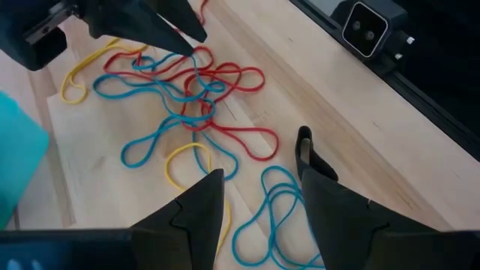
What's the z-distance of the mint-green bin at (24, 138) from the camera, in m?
0.213 meters
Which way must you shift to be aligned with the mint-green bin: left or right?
left
